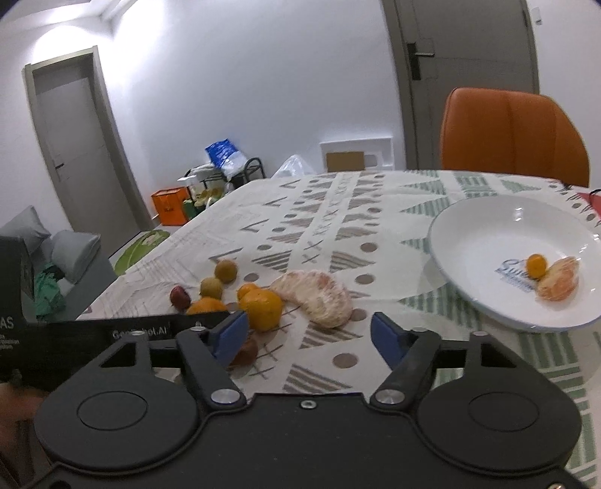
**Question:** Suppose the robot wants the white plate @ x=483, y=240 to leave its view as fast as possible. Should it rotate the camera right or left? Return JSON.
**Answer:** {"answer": "left"}

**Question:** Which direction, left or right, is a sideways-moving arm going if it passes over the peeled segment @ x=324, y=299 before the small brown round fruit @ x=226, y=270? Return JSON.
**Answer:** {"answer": "left"}

